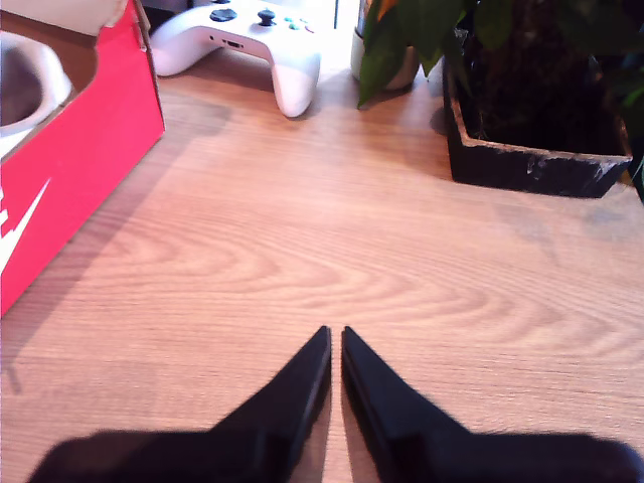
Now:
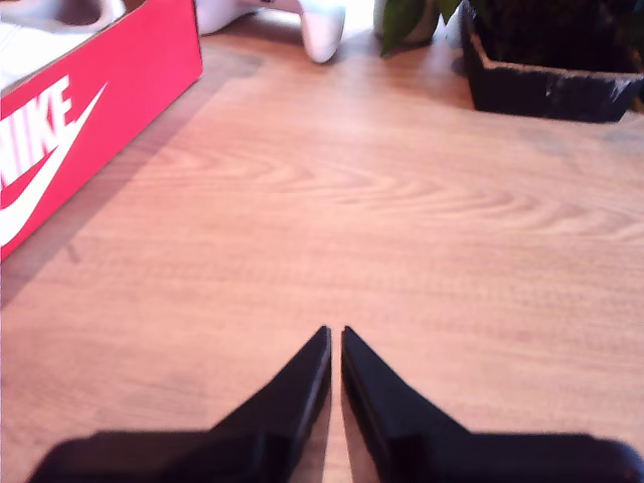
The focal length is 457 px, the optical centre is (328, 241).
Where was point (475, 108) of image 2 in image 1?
[453, 179]
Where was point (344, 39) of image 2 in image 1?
[319, 85]
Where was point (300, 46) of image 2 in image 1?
[271, 94]
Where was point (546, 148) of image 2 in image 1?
[525, 232]
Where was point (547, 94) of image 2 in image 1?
[529, 172]
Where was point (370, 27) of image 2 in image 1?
[347, 68]
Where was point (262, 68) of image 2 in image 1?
[229, 123]
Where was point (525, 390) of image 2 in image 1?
out of view
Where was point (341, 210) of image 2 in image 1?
[307, 316]
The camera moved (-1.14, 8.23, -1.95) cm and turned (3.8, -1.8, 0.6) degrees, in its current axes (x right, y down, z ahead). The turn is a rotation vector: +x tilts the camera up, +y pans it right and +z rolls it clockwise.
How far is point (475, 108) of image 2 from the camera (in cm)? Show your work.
Same point in image 1: (453, 179)
Lens distortion: small
Corrected for the turn = (453, 179) rotated by (-3.8, 1.8, -0.6) degrees = (467, 208)
Shift in y = 208 − 108 = 100 px
Pixels from centre = 208 − 241 = -33 px
Depth = (focal length × move down − pixels from centre × move ahead) ÷ shift = (457 × 8.23 − (-33) × (-1.95)) ÷ 100 = (3761.11 − 64.35) ÷ 100 = 3696.76 ÷ 100 = 37.0 cm
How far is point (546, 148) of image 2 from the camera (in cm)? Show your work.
Same point in image 1: (525, 232)
Lens distortion: small
Corrected for the turn = (525, 232) rotated by (-3.8, 1.8, -0.6) degrees = (542, 260)
Shift in y = 260 − 148 = 112 px
Pixels from centre = 260 − 241 = 19 px
Depth = (focal length × move down − pixels from centre × move ahead) ÷ shift = (457 × 8.23 − 19 × (-1.95)) ÷ 112 = (3761.11 − (-37.05)) ÷ 112 = 3798.16 ÷ 112 = 33.9 cm
